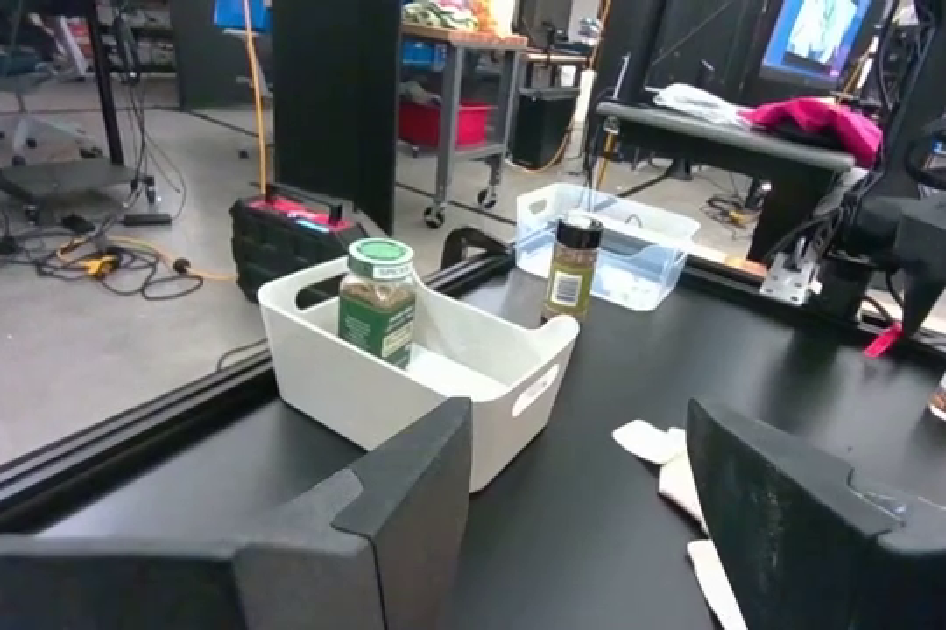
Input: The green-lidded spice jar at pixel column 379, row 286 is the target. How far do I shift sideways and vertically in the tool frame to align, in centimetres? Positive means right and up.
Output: (-11, -5)
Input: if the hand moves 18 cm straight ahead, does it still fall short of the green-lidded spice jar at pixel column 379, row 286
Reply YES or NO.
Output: YES
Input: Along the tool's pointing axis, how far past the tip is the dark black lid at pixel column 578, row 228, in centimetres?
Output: 43
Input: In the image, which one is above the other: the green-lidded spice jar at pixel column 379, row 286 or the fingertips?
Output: the green-lidded spice jar at pixel column 379, row 286
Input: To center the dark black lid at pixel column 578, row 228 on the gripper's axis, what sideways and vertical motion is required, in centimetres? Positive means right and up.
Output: (3, -4)
